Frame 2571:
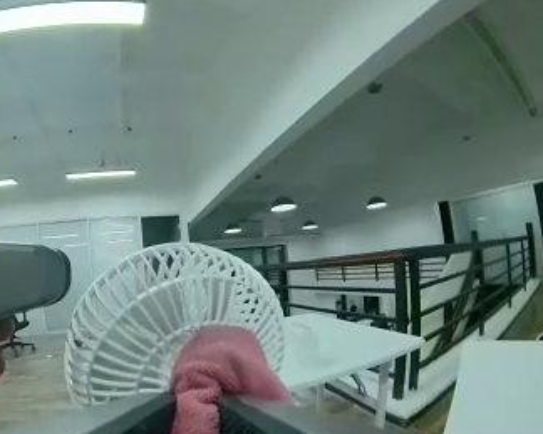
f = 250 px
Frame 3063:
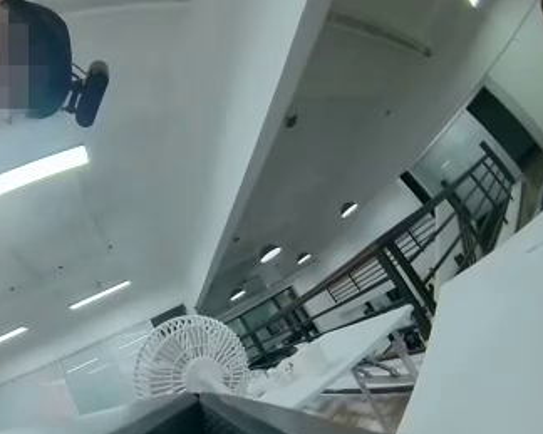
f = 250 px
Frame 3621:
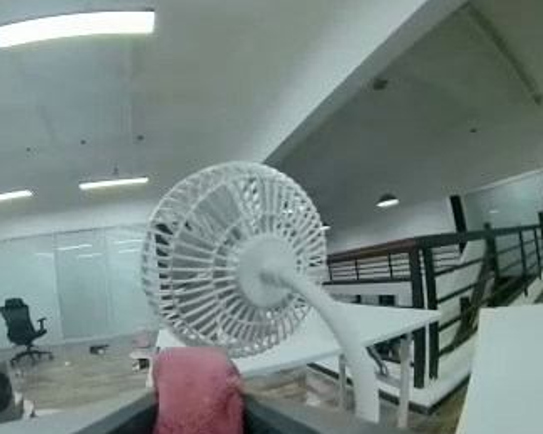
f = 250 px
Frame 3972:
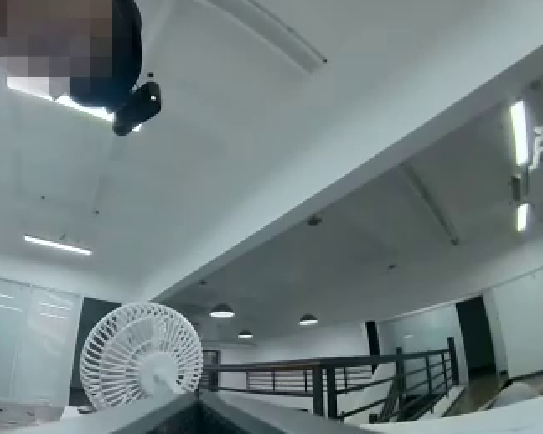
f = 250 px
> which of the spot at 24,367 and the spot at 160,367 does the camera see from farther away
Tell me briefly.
I'd go with the spot at 24,367.
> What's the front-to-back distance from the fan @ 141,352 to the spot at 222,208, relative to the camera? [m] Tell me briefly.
2.74 m.
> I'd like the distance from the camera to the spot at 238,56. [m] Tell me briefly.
Depth: 2.36 m.
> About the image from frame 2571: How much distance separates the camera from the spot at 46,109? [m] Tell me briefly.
Looks like 2.73 m.
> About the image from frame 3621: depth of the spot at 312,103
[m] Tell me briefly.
Looks like 2.09 m.
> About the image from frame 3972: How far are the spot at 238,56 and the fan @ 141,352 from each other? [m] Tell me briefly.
2.77 m
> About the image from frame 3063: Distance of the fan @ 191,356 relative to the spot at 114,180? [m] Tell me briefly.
Somewhere around 3.57 m.
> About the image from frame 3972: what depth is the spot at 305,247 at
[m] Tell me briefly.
Roughly 4.97 m from the viewpoint.
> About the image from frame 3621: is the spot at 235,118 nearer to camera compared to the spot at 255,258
no
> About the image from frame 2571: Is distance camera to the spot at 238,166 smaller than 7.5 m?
yes
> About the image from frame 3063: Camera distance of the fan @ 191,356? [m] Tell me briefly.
0.25 m from the camera.
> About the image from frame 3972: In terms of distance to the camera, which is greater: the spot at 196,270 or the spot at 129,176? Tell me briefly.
The spot at 129,176, it's more distant.
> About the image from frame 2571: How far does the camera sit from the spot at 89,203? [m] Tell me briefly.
Depth: 4.25 m.
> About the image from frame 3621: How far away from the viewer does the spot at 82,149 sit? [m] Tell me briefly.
Somewhere near 3.79 m.
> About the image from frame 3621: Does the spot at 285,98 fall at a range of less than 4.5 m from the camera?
yes
